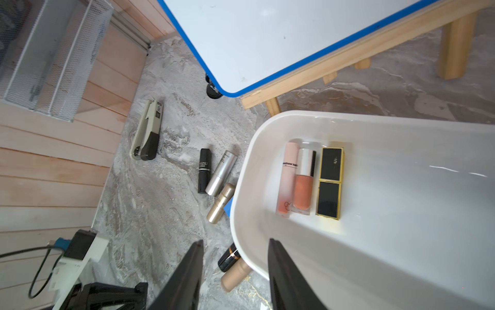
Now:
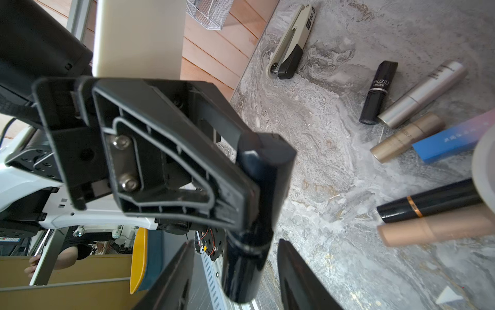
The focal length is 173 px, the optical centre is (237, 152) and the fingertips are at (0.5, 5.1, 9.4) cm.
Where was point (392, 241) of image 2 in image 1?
[228, 286]
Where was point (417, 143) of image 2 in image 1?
[226, 205]
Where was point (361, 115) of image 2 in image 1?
[198, 188]
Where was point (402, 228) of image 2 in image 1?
[230, 273]
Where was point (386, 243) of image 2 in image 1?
[227, 290]
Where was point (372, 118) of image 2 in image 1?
[204, 190]
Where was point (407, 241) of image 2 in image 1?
[235, 282]
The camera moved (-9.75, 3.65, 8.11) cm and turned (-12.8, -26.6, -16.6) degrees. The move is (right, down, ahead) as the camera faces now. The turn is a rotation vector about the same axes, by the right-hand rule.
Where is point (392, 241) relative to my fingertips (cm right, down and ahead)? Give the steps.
Same point in image 1: (228, 286)
Lens distortion: small
Corrected for the turn = (228, 286) rotated by (12.8, 26.6, 16.6) degrees = (276, 240)
Parallax in x = 276 - 392 = -116 px
Pixels from centre = 276 - 237 = 39 px
Depth = (focal length · move right - pixels from centre · move ahead) / parallax = (173 · (-9.75) - 39 · 8.11) / (-116) = (-1686.75 - 316.29) / (-116) = -2003.04 / (-116) = 17.3 cm
Right of the camera ≈ 15.5 cm
Down from the camera ≈ 8.3 cm
From the fingertips = (right, down, depth) - fingertips = (15.5, 8.3, 17.3) - (0.5, 5.1, 9.4) = (15.0, 3.2, 7.9) cm
If I closed now, would that point be between the fingertips? no
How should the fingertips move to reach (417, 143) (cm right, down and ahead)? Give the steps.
Same point in image 1: (226, 205)
Lens distortion: small
Corrected for the turn = (226, 205) rotated by (12.8, 26.6, 16.6) degrees = (298, 173)
Parallax in x = 298 - 417 = -119 px
Pixels from centre = 298 - 237 = 61 px
Depth = (focal length · move right - pixels from centre · move ahead) / parallax = (173 · (-9.75) - 61 · 8.11) / (-119) = (-1686.75 - 494.71) / (-119) = -2181.46 / (-119) = 18.3 cm
Right of the camera = (x - centre x) · depth / focal length = (417 - 237) · 18.3 / 173 = 19.0 cm
Down from the camera = (y - centre y) · depth / focal length = (143 - 152) · 18.3 / 173 = -1.0 cm
From the fingertips = (right, down, depth) - fingertips = (19.0, -1.0, 18.3) - (0.5, 5.1, 9.4) = (18.5, -6.1, 8.9) cm
If I closed now, would that point be between the fingertips? no
